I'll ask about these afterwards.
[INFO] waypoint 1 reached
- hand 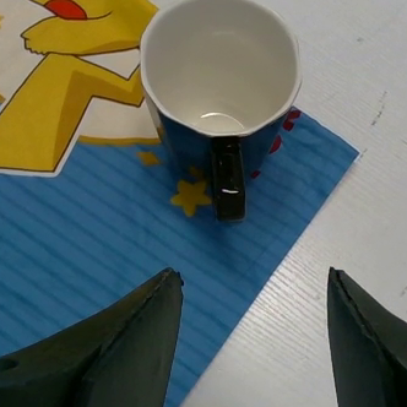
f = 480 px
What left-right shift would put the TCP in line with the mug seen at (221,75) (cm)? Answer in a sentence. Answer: The TCP must translate sideways to align with the mug seen at (221,75), by 2.6 centimetres left.
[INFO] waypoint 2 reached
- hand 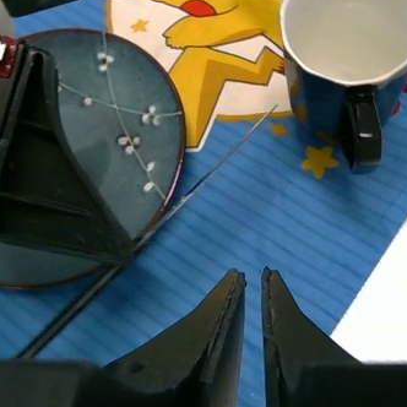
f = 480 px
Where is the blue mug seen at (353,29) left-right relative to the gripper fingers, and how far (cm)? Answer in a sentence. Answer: Compared with the fingertips, the blue mug seen at (353,29) sits off to the side by 5.2 centimetres right.
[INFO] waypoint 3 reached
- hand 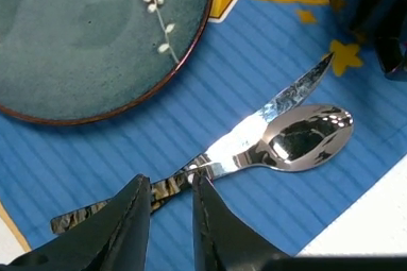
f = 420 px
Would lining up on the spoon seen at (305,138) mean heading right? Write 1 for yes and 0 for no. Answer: 1
